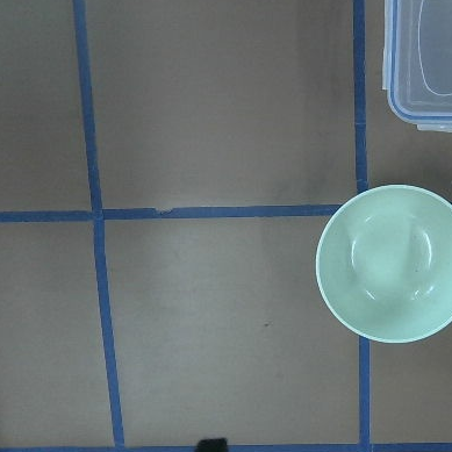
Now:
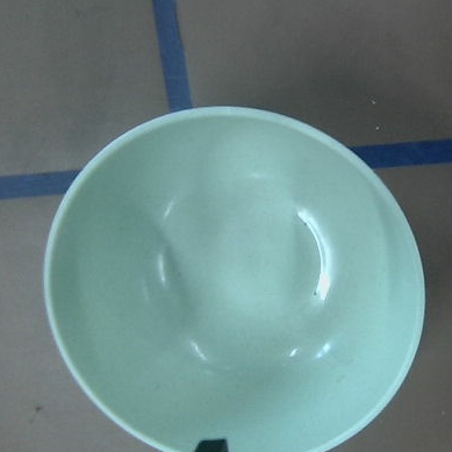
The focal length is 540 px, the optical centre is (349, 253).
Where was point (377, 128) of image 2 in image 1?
out of view
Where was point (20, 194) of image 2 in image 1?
[278, 215]
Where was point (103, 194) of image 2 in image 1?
[342, 217]
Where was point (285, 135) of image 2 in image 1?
[421, 197]
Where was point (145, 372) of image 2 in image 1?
[343, 300]
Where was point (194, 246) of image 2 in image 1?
[362, 244]
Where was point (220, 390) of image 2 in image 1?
[373, 312]
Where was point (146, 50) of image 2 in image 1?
[350, 153]
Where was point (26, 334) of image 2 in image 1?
[268, 285]
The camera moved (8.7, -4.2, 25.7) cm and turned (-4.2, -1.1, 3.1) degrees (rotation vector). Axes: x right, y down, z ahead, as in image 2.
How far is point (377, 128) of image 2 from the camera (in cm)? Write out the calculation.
Match in image 1: out of view, so can't triangulate
Depth by eye ≈ 22.8 cm
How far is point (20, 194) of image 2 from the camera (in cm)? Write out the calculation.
Match in image 1: (278, 215)
Lens distortion: small
Without the rotation = (278, 215) rotated by (4.2, 1.1, -3.1) degrees = (285, 179)
Parallax in x = 285 − 20 = 265 px
Pixels from centre = 285 − 349 = -64 px
Depth = (focal length × move right − pixels from centre × move ahead) ÷ parallax = (540 × 8.7 − (-64) × 25.7) ÷ 265 = (4698 − (-1644.8)) ÷ 265 = 6342.8 ÷ 265 = 23.9 cm
